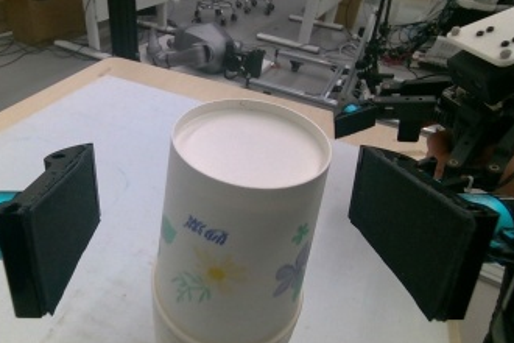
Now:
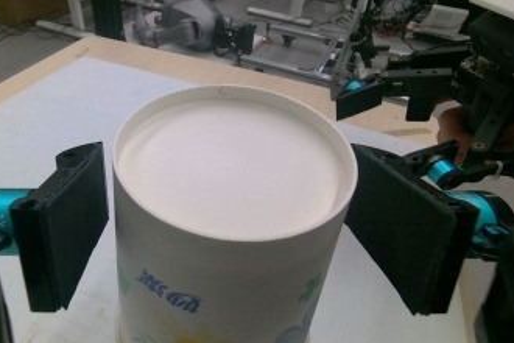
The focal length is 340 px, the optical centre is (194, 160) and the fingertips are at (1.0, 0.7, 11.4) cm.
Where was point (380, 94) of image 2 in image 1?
[374, 116]
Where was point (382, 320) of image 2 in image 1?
[374, 315]
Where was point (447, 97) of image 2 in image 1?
[432, 121]
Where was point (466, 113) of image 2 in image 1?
[449, 135]
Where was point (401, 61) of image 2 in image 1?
[392, 89]
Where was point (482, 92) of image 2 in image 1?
[459, 117]
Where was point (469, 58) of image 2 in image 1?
[450, 88]
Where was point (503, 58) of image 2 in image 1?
[475, 89]
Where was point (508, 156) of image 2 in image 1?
[478, 172]
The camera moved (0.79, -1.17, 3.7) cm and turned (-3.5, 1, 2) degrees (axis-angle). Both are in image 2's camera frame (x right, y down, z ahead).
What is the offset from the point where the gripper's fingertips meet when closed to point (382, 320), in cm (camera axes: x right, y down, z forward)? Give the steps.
Match in image 1: (374, 315)
Lens distortion: small
Corrected for the turn = (374, 315) rotated by (3.5, -1, -2) degrees = (367, 283)
Shift in y = 283 - 320 = -37 px
Pixels from centre = 283 - 160 = 123 px
Depth = (focal length · move down - pixels from centre · move ahead) / shift = (340 · (-1.17) - 123 · 3.7) / (-37) = (-397.8 - 455.1) / (-37) = -852.9 / (-37) = 23.1 cm
Right of the camera ≈ 12.9 cm
Down from the camera ≈ 11.0 cm
Offset = (right, down, depth) - fingertips = (12.9, 11.0, 23.1) - (1.0, 0.7, 11.4) = (11.9, 10.3, 11.7) cm
Between the fingers? no
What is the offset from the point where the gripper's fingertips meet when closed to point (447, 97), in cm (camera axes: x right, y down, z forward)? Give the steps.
Match in image 1: (432, 121)
Lens distortion: small
Corrected for the turn = (432, 121) rotated by (3.5, -1, -2) degrees = (424, 92)
Shift in x = 424 - 447 = -23 px
Pixels from centre = 424 - 194 = 230 px
Depth = (focal length · move right - pixels from centre · move ahead) / shift = (340 · 0.79 - 230 · 3.7) / (-23) = (268.6 - 851) / (-23) = -582.4 / (-23) = 25.3 cm
Right of the camera ≈ 19.1 cm
Down from the camera ≈ -4.7 cm
Offset = (right, down, depth) - fingertips = (19.1, -4.7, 25.3) - (1.0, 0.7, 11.4) = (18.1, -5.4, 13.9) cm
Between the fingers? no
